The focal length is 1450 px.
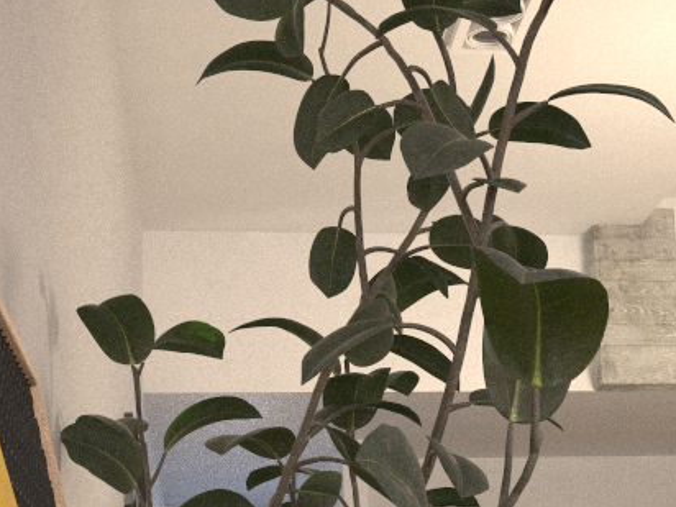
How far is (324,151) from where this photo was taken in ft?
7.26

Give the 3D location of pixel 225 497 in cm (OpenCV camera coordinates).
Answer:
(-21, 46, 273)

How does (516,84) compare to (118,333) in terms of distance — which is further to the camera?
(118,333)

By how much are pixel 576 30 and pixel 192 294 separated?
2658mm

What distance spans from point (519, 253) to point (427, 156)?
401mm

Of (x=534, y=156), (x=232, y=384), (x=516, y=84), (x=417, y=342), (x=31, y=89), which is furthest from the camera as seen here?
(x=232, y=384)

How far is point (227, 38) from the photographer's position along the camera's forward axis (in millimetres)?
5382

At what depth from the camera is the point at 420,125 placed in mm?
1796

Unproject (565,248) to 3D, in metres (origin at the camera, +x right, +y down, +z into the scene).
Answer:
(1.17, -0.03, 7.50)

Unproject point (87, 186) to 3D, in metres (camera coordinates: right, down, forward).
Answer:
(-0.64, -0.17, 3.82)

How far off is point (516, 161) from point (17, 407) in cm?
511

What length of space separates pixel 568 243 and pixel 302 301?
4.63 feet

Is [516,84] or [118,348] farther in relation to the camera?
[118,348]

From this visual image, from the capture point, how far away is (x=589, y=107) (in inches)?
236

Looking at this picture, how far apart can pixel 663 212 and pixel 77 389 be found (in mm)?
4645

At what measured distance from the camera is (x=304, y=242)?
738 cm

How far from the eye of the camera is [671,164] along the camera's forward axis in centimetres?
662

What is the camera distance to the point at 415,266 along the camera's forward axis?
262cm

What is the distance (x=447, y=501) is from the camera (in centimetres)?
268

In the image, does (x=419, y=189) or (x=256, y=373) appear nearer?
(x=419, y=189)

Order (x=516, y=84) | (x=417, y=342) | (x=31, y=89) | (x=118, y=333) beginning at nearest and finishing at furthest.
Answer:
(x=516, y=84) → (x=417, y=342) → (x=31, y=89) → (x=118, y=333)

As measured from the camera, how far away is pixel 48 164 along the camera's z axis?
285 cm

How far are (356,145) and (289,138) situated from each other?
3.80 m
